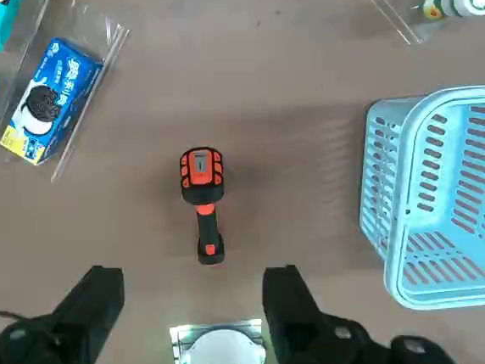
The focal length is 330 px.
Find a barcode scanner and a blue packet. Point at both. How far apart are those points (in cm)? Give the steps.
Barcode scanner: pixel (202, 191), depth ~ 50.5 cm
Blue packet: pixel (48, 102), depth ~ 45.9 cm
Offset in the image plane ~ 24.9 cm
Depth offset = 50.5 - 45.9 = 4.6 cm
Total distance = sqrt(offset in the image plane**2 + depth offset**2) = sqrt(24.9**2 + 4.6**2) = 25.3 cm
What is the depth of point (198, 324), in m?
0.71
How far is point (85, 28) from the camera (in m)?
0.51
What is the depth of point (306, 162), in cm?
59.5
